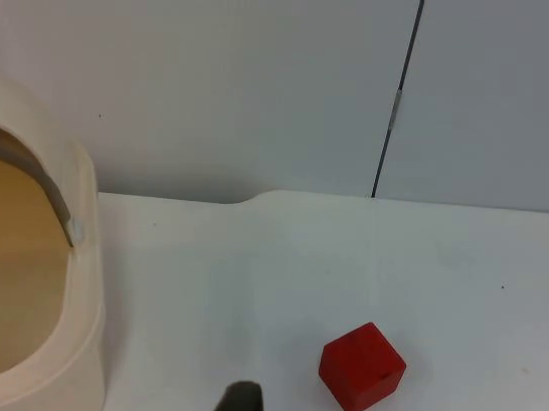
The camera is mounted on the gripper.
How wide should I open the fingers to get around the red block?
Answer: 6.8 cm
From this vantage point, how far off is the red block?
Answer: 49.8 cm
